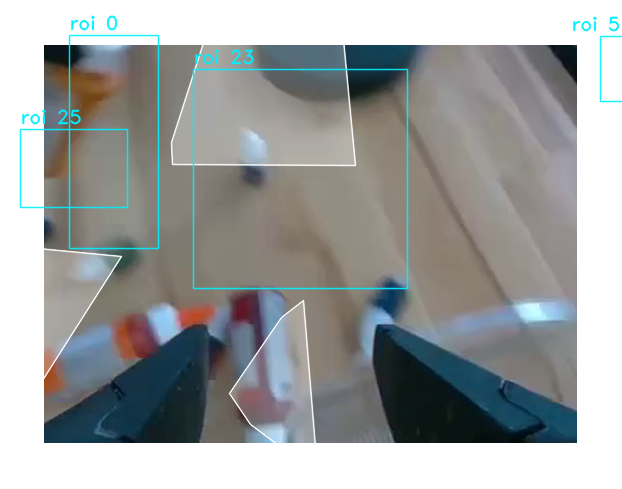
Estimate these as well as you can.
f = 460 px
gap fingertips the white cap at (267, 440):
156 mm
